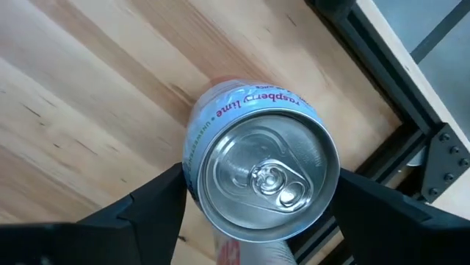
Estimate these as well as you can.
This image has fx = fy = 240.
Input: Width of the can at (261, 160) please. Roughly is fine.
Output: About 62 mm
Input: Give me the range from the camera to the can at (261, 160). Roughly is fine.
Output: About 90 mm
